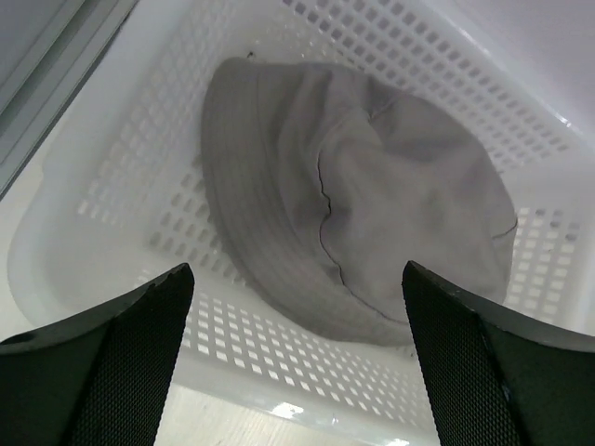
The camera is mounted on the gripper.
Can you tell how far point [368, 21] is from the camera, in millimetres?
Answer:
The depth is 252 millimetres.
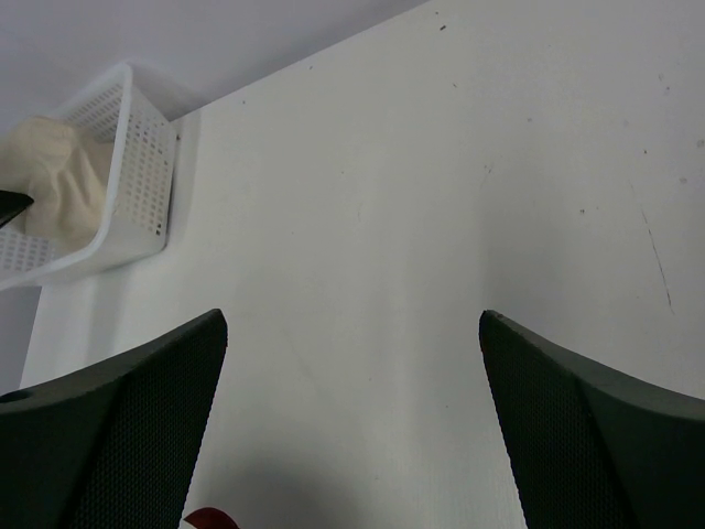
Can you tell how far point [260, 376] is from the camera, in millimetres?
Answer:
The depth is 437 millimetres.
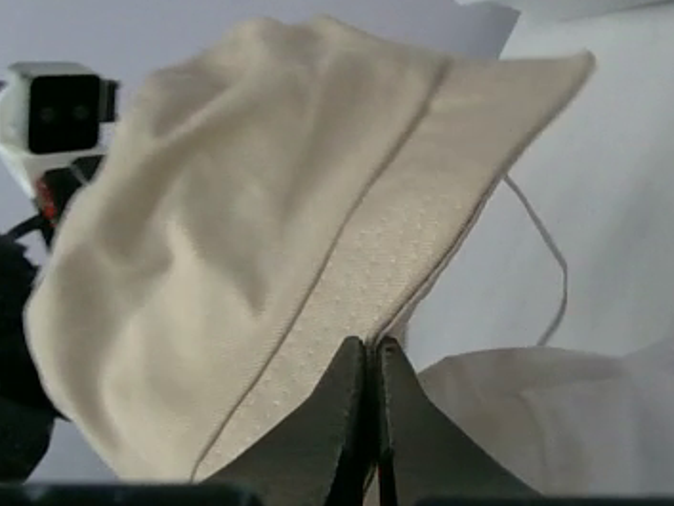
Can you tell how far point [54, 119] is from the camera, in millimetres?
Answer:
The depth is 391 millimetres.
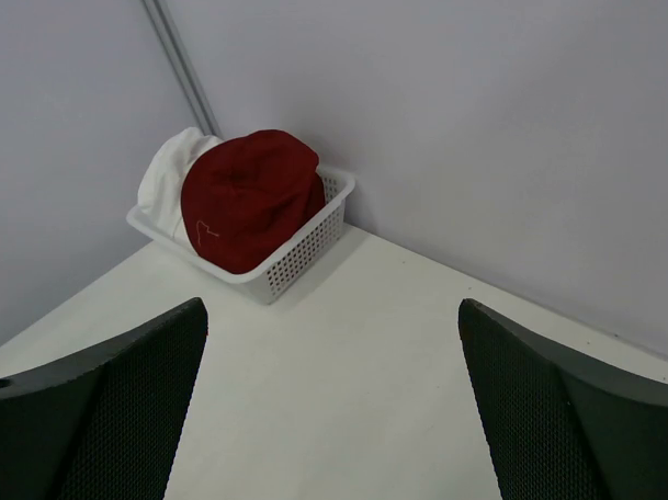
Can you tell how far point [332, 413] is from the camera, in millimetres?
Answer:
The depth is 511 millimetres.
